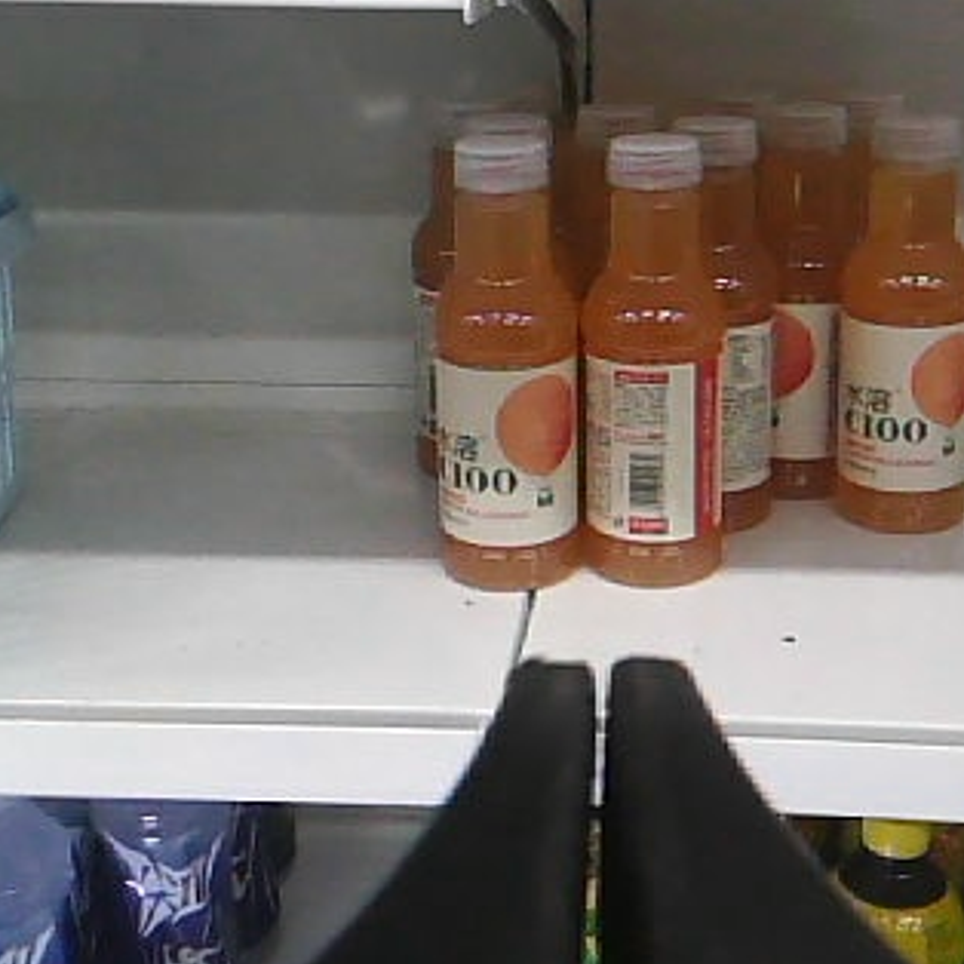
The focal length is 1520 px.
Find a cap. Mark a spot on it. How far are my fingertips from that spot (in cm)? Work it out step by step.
Where the fingertips would meet: at (599, 773), depth: about 12.0 cm
Cap: at (649, 161), depth: about 63.1 cm
Forward = object depth - fingertip depth = 63.1 - 12.0 = 51.1 cm
Right of the fingertips: about 2.1 cm
Down from the fingertips: about -12.7 cm
Total distance = sqrt(forward^2 + right^2 + down^2) = sqrt(51.1^2 + 2.1^2 + (-12.7)^2) = 52.7 cm
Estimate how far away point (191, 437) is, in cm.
85.7
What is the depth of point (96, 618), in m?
0.652
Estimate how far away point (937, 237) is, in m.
0.699
